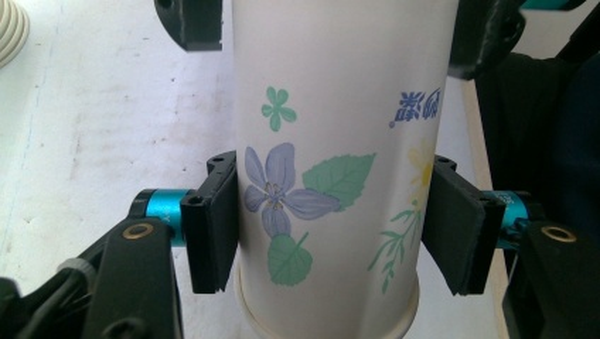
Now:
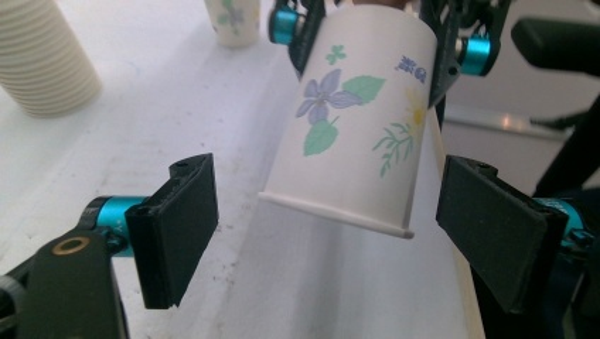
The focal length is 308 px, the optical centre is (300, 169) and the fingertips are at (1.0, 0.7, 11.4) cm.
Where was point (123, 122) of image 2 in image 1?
[72, 65]
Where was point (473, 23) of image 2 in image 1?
out of view
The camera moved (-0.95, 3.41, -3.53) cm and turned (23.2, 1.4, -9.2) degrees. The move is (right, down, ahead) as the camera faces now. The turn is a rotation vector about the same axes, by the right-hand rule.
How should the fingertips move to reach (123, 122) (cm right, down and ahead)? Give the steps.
Match in image 1: (72, 65)
Lens distortion: small
With the camera's turn undone = (72, 65) rotated by (-23.2, -1.4, 9.2) degrees = (86, 159)
Disparity in x = 86 - 123 = -37 px
Pixels from centre = 86 - 300 = -214 px
Depth = (focal length * move right - pixels from centre * move ahead) / disparity = (308 * (-0.95) - (-214) * (-3.53)) / (-37) = (-292.6 - 755.42) / (-37) = -1048.02 / (-37) = 28.3 cm
Right of the camera = (x - centre x) * depth / focal length = (123 - 300) * 28.3 / 308 = -16.3 cm
Down from the camera = (y - centre y) * depth / focal length = (122 - 169) * 28.3 / 308 = -4.3 cm
From the fingertips = (right, down, depth) - fingertips = (-16.3, -4.3, 28.3) - (1.0, 0.7, 11.4) = (-17.3, -5.0, 16.9) cm
If I closed now, would that point be between the fingertips? no
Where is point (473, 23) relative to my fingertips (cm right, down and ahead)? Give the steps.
Match in image 1: out of view, so can't triangulate
Depth by eye ≈ 13.4 cm
Right of the camera = (x - centre x) * depth / focal length = (473 - 300) * 13.4 / 308 = 7.5 cm
Down from the camera = (y - centre y) * depth / focal length = (23 - 169) * 13.4 / 308 = -6.4 cm
From the fingertips = (right, down, depth) - fingertips = (7.5, -6.4, 13.4) - (1.0, 0.7, 11.4) = (6.5, -7.1, 2.0) cm
If I closed now, would that point be between the fingertips? no
